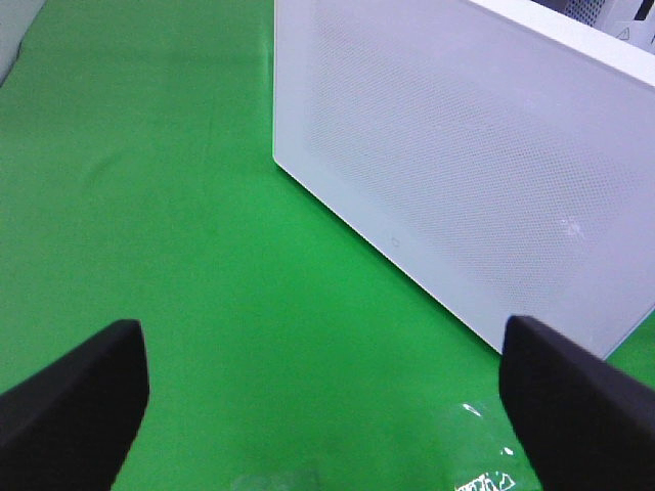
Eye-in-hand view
Q: depth check: the spot at pixel (282,203) vs the spot at pixel (600,465), which is farther
A: The spot at pixel (282,203).
Q: please estimate depth for the spot at pixel (442,243)
Use mm.
A: About 389 mm.
Q: I'd like the distance from the camera to the spot at pixel (608,211). Use mm.
A: About 271 mm.
Q: The spot at pixel (153,18) is how far from the camera in mm?
A: About 781 mm.
Q: What is the distance between the camera and the spot at pixel (36,105) in mm?
A: About 618 mm.
Q: Straight-line distance, the spot at pixel (608,211) to the spot at pixel (495,426) in mm?
A: About 187 mm.
Q: Estimate how far the spot at pixel (282,203) lies from the spot at pixel (442,243) in the physical scene. Use mm.
A: About 192 mm.
Q: Let me check the distance from the spot at pixel (36,105) to the spot at pixel (153,18). Use mm.
A: About 252 mm.
